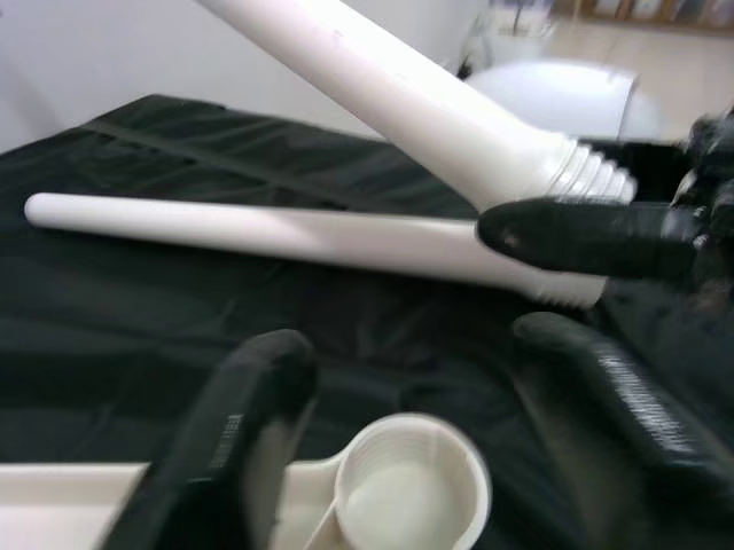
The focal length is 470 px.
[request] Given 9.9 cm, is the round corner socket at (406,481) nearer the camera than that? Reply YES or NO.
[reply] NO.
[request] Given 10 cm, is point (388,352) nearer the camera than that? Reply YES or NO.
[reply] NO.
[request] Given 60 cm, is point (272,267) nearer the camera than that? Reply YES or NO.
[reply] YES.
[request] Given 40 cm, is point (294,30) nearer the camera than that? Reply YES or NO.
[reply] YES.
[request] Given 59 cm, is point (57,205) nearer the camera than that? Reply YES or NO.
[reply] YES.
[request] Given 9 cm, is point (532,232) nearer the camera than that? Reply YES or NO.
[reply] NO.
